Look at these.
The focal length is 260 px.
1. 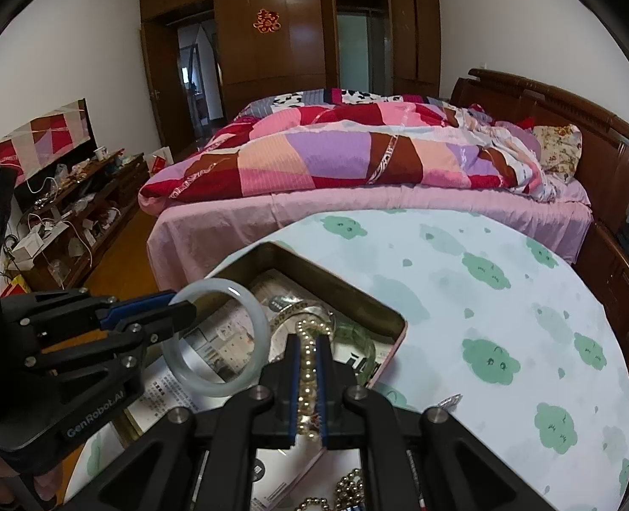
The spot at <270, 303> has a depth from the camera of 9.3 inches.
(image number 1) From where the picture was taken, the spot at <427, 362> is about 7.5 inches away.
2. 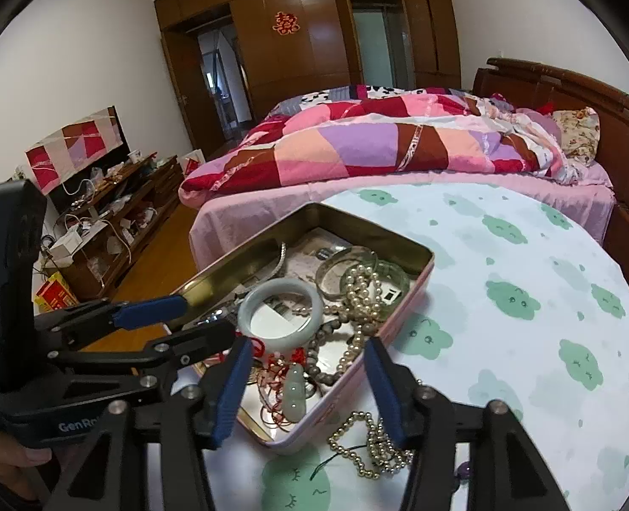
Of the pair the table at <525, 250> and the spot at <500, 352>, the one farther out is the table at <525, 250>.
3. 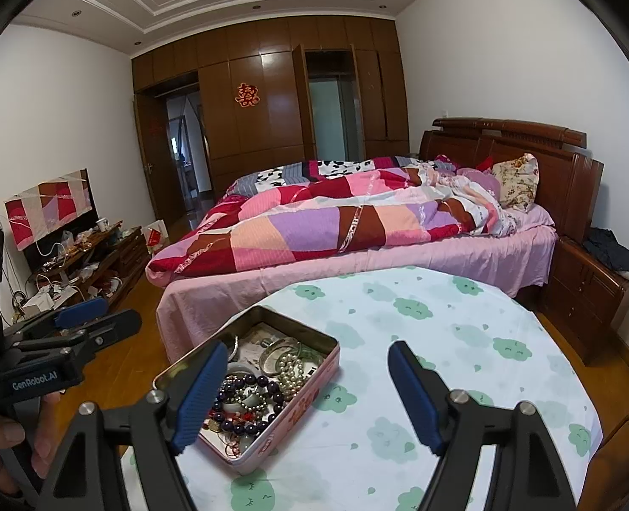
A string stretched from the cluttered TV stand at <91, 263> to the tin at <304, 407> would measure 77.2 inches.
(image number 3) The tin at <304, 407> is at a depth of 10.1 inches.
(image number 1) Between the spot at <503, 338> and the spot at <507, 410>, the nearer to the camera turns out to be the spot at <507, 410>.
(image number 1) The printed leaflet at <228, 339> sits 8.0 inches from the camera.
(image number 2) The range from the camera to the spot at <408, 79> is 97.3 inches.
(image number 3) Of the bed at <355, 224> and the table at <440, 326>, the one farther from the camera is the bed.
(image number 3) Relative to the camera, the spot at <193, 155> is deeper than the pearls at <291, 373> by 143.4 inches.
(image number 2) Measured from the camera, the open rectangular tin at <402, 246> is 9.1 inches away.
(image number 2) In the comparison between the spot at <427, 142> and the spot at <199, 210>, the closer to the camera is the spot at <427, 142>.
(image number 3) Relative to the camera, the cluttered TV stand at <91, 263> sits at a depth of 54.4 inches.
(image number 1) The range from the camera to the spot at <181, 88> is 112.3 inches.
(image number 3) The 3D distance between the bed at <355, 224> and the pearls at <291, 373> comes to 28.4 inches.
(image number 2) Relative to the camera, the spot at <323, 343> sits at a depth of 7.9 inches.
